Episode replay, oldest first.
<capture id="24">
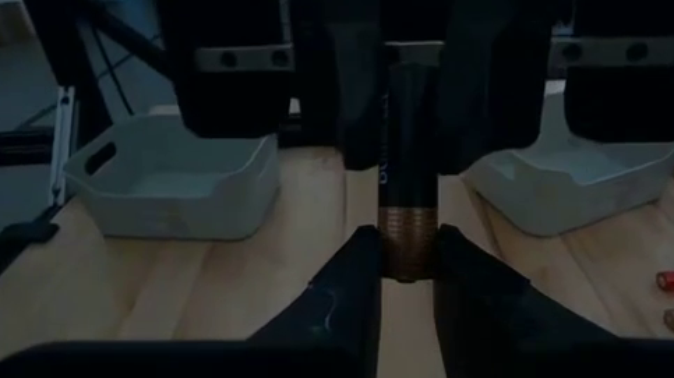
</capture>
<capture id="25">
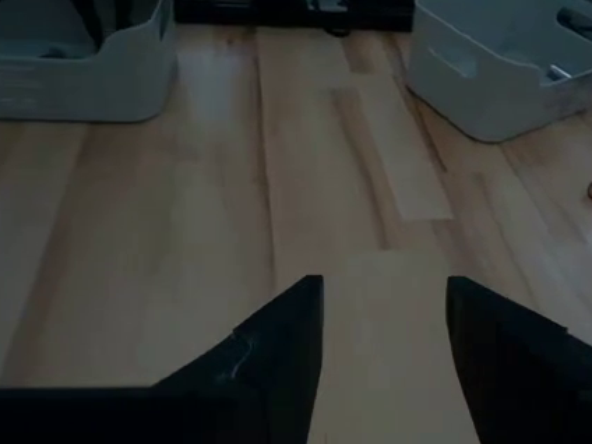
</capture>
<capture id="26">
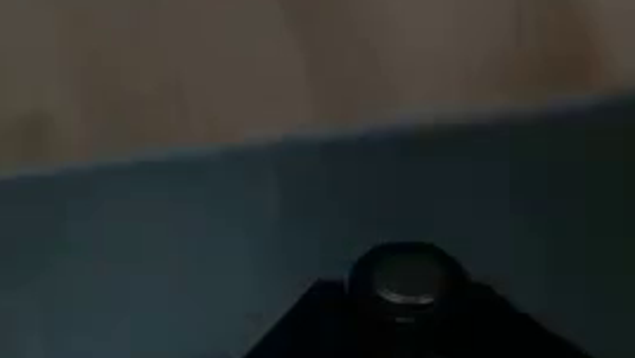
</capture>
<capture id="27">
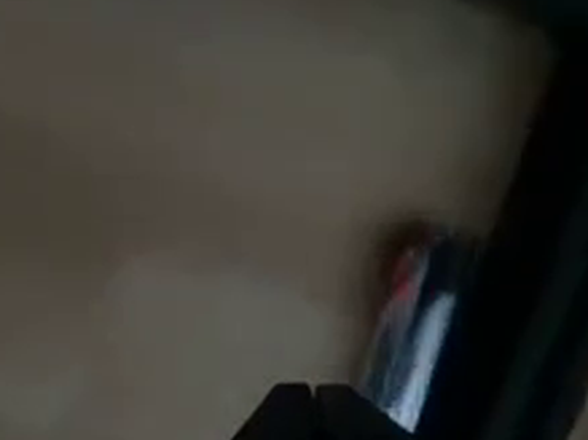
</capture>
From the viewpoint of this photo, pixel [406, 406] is 6.4 in away.
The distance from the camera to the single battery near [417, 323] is 6.4 in.
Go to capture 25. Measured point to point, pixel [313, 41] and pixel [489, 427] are 19.1 in apart.
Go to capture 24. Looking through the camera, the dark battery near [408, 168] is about 3.8 in away.
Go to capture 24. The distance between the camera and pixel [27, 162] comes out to 25.7 in.
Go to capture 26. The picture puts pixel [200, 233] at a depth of 5.9 in.
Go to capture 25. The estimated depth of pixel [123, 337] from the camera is 10.0 in.
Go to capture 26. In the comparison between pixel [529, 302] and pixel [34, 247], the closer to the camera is pixel [529, 302].
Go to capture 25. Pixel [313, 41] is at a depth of 19.7 in.
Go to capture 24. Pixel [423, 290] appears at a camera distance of 15.1 in.
